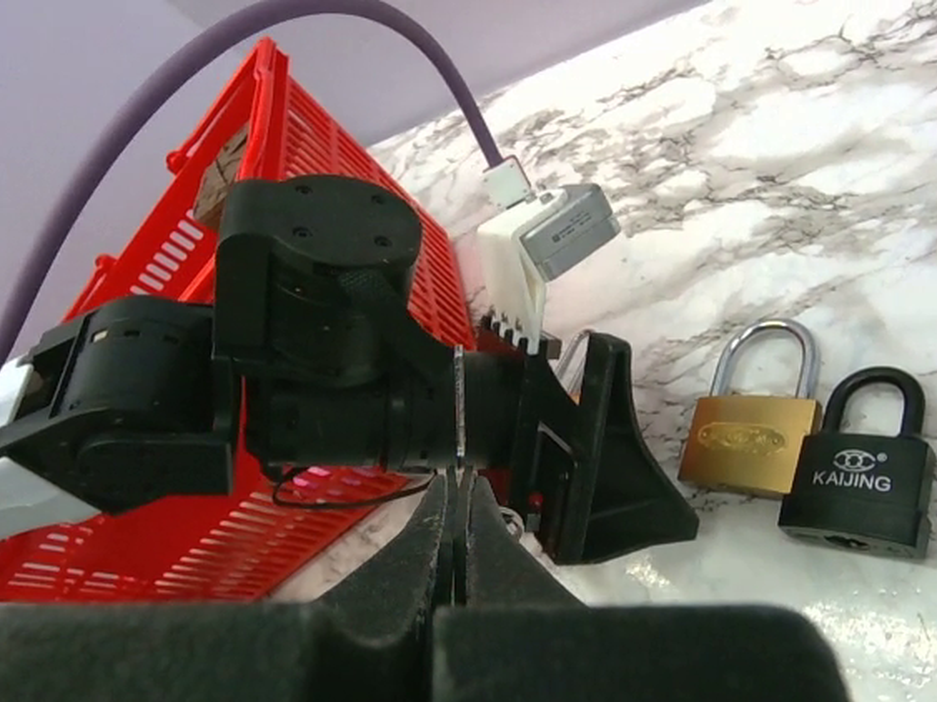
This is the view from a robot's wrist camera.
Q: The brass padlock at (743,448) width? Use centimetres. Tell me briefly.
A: Around 6.0 centimeters, I'd say.
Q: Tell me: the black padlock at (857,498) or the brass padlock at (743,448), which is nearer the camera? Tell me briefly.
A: Going with the black padlock.
